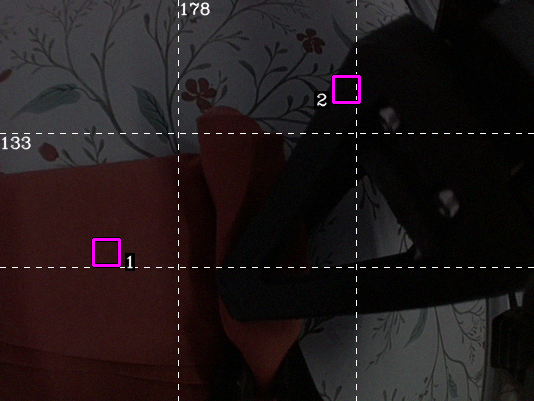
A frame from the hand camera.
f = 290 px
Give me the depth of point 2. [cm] It's roughly 6.0 cm from the lens.
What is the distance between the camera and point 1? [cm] Close to 8.5 cm.
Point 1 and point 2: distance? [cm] 8.7 cm or so.
